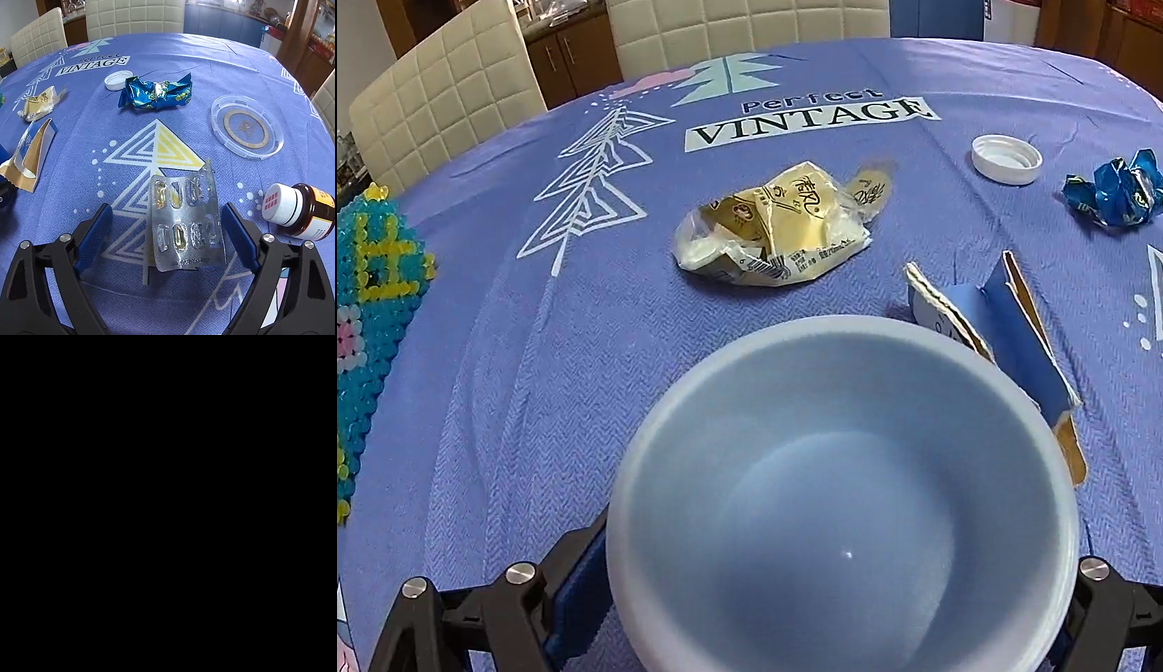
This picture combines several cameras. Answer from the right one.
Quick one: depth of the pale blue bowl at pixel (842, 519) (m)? 0.086 metres
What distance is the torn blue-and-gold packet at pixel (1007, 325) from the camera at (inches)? 4.9 inches
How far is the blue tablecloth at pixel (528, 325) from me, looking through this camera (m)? 0.185 metres
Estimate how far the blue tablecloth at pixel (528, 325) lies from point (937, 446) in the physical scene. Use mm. 181 millimetres
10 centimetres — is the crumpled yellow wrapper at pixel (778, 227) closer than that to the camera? No
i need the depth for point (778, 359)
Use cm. 9.0 centimetres
